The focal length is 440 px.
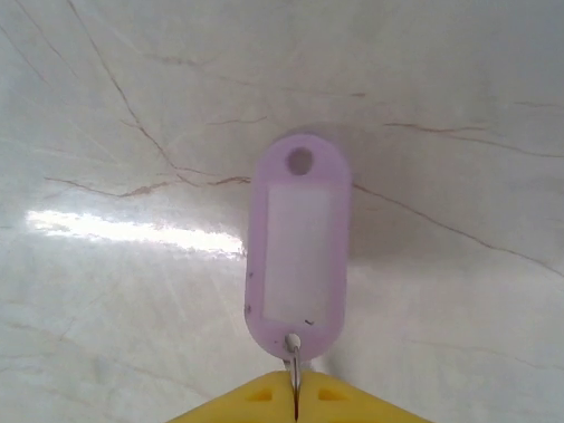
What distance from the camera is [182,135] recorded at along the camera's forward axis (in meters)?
0.100

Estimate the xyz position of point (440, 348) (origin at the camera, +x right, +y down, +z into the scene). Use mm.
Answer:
(45, 39, 122)

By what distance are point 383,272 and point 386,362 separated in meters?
0.031

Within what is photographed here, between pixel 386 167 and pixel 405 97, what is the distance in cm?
1.6

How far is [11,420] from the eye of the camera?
144 mm

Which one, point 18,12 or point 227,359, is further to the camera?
point 227,359

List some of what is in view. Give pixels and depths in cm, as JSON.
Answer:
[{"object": "lilac key tag", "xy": [298, 246], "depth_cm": 9.6}]

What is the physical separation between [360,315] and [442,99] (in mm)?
59

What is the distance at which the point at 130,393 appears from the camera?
135 mm

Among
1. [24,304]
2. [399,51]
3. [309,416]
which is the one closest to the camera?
[309,416]

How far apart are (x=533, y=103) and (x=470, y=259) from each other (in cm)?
3.9

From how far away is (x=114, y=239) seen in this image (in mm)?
112

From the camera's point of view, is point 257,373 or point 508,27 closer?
point 508,27

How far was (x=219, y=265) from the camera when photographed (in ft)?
0.373

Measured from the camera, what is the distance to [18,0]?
0.090 m

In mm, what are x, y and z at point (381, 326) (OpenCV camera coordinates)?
(27, 32, 120)

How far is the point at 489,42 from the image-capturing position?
0.289 ft

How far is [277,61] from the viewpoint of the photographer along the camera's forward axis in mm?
92
